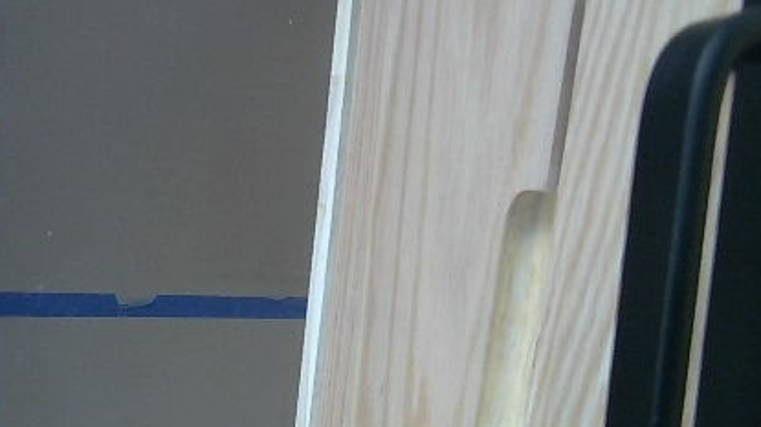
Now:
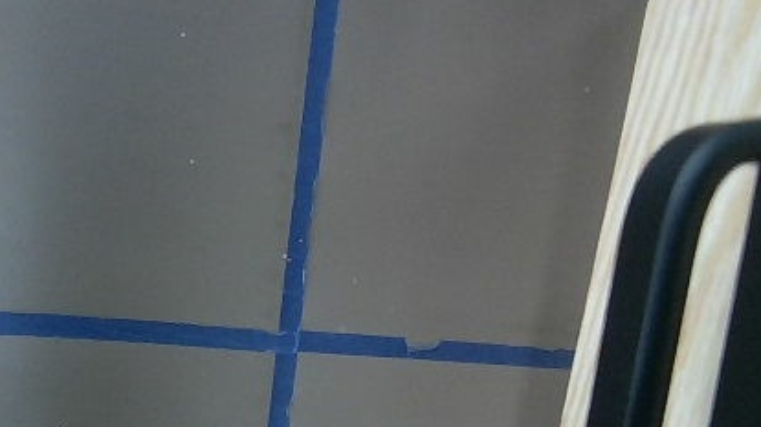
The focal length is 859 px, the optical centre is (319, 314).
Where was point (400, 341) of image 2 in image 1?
[109, 298]
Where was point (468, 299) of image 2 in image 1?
[182, 249]
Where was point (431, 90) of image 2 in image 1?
[117, 20]
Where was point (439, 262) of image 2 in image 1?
[145, 210]
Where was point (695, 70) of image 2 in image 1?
moved
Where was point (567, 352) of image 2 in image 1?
[298, 300]
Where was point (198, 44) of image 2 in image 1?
out of view
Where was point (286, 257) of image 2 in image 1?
out of view
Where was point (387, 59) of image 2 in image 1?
out of view
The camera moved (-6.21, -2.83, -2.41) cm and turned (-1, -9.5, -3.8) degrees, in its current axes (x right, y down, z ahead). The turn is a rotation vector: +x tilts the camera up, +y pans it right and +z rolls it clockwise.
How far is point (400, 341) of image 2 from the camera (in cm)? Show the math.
Same point in image 1: (109, 298)
Lens distortion: small
Without the rotation = (109, 298) rotated by (1, 9.5, 3.8) degrees = (257, 275)
Parallax in x = 257 - 400 = -143 px
Pixels from centre = 257 - 319 = -62 px
Depth = (focal length * move right - pixels from centre * move ahead) / parallax = (859 * (-6.21) - (-62) * (-2.41)) / (-143) = (-5334.39 - 149.42) / (-143) = -5483.81 / (-143) = 38.3 cm
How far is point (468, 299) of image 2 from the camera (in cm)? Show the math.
Same point in image 1: (182, 249)
Lens distortion: small
Without the rotation = (182, 249) rotated by (1, 9.5, 3.8) degrees = (330, 231)
Parallax in x = 330 - 468 = -138 px
Pixels from centre = 330 - 319 = 11 px
Depth = (focal length * move right - pixels from centre * move ahead) / parallax = (859 * (-6.21) - 11 * (-2.41)) / (-138) = (-5334.39 - (-26.51)) / (-138) = -5307.88 / (-138) = 38.5 cm
